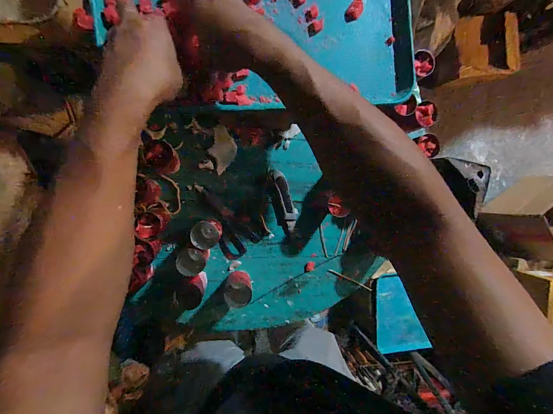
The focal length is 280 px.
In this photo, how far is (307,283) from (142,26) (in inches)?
22.15

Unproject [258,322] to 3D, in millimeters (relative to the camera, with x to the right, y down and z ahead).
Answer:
(-40, 263, 630)

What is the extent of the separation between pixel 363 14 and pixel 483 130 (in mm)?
1520

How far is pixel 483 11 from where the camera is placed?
1.35 m

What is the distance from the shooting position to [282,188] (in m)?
0.61

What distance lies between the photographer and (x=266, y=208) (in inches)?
24.71

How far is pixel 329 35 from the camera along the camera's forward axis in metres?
0.42

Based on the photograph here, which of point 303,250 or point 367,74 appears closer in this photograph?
point 367,74

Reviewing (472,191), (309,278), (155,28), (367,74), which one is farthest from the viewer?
(472,191)

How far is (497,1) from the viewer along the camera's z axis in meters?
1.28

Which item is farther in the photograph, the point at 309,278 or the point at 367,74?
the point at 309,278

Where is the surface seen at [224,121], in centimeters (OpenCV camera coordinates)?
(-11.1, -18.5, 59.5)

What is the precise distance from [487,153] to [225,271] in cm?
172.7

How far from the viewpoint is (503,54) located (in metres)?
1.35

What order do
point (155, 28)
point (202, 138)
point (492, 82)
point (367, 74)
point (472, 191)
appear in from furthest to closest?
point (492, 82) → point (472, 191) → point (202, 138) → point (367, 74) → point (155, 28)

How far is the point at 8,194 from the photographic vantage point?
0.41m

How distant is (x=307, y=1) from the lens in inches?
16.18

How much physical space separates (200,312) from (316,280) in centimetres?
27.1

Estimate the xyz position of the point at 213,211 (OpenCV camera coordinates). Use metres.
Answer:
(-0.139, 0.009, 0.610)

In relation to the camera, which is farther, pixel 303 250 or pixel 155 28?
pixel 303 250

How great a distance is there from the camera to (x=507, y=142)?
1.48 metres

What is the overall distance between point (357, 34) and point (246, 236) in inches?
16.92

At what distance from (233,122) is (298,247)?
316 millimetres
